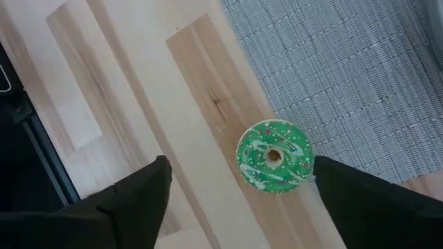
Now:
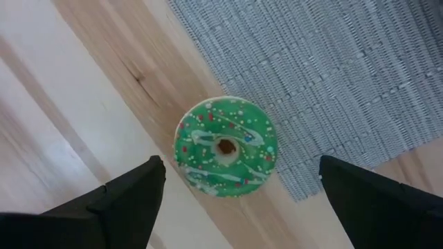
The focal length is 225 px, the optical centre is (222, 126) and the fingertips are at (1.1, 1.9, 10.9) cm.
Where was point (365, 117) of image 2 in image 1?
[381, 146]
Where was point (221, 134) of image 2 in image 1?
[273, 145]
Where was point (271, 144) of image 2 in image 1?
[308, 156]
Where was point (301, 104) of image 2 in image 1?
[332, 131]
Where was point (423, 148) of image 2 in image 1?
[430, 176]
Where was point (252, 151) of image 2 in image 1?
[294, 159]
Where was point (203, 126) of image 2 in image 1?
[261, 138]
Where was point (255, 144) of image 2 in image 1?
[297, 155]
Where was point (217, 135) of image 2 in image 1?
[269, 145]
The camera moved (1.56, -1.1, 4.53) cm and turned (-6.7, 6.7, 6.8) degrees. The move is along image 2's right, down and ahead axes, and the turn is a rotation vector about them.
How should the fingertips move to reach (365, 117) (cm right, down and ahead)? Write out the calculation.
Same point in image 1: (381, 146)
Lens distortion: small, but the point shifts too little to triangulate reliably
Depth by eye ≈ 10.5 cm
Right of the camera = (x − centre x) × depth / focal length = (365 − 222) × 10.5 / 225 = 6.7 cm
Down from the camera = (y − centre y) × depth / focal length = (117 − 126) × 10.5 / 225 = -0.4 cm
Offset = (right, down, depth) − fingertips = (6.7, -0.4, 10.5) − (1.1, 1.9, 10.9) = (5.6, -2.3, -0.4) cm
Is that point where the fingertips would close? no
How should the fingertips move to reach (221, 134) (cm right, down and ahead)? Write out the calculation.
Same point in image 1: (273, 145)
Lens distortion: small
With the camera's turn undone = (273, 145) rotated by (6.7, -6.7, -6.8) degrees = (246, 114)
Disparity in x = 246 − 221 = 25 px
Pixels from centre = 246 − 222 = 24 px
Depth = (focal length × move right − pixels from centre × move ahead) / disparity = (225 × 1.56 − 24 × 4.53) / 25 = (351 − 108.72) / 25 = 242.28 / 25 = 9.7 cm
Right of the camera = (x − centre x) × depth / focal length = (221 − 222) × 9.7 / 225 = 0.0 cm
Down from the camera = (y − centre y) × depth / focal length = (134 − 126) × 9.7 / 225 = 0.3 cm
Offset = (right, down, depth) − fingertips = (0.0, 0.3, 9.7) − (1.1, 1.9, 10.9) = (-1.1, -1.6, -1.2) cm
Is that point where the fingertips would close? no
